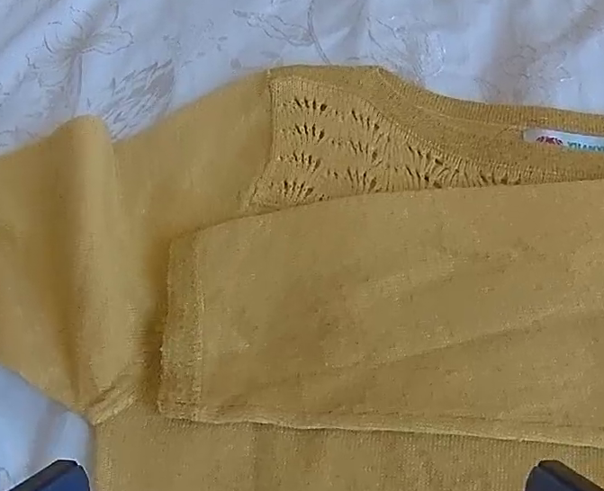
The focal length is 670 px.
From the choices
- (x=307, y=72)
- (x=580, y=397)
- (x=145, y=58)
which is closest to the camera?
(x=580, y=397)

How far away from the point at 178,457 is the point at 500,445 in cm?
12.4

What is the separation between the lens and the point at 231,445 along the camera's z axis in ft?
0.820

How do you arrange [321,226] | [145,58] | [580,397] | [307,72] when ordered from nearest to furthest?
1. [580,397]
2. [321,226]
3. [307,72]
4. [145,58]

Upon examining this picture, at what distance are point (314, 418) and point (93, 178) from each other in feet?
0.513

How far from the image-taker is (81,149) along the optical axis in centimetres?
31.2

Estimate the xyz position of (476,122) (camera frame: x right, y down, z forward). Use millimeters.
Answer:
(77, -56, 289)

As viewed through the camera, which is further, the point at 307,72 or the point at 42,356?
the point at 307,72

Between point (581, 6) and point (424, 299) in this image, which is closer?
point (424, 299)

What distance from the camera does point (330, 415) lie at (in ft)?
0.796

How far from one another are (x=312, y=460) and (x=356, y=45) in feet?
0.666

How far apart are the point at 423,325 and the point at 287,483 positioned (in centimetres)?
7.9

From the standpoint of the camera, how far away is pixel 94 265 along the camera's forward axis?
29.1cm

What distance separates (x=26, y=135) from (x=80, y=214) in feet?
0.309

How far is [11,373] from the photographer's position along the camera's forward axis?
0.950 feet

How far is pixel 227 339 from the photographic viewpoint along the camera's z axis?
0.269 m

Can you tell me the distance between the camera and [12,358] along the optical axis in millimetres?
281

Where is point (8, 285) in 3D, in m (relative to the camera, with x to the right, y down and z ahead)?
(-0.141, 0.017, 0.299)

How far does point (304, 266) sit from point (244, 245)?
0.030 metres

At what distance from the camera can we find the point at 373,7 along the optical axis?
33.6cm

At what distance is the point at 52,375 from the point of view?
27.7cm

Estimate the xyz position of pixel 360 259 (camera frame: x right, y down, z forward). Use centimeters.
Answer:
(2.3, 0.5, 26.8)

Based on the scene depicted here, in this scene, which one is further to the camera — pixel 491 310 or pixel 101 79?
pixel 101 79
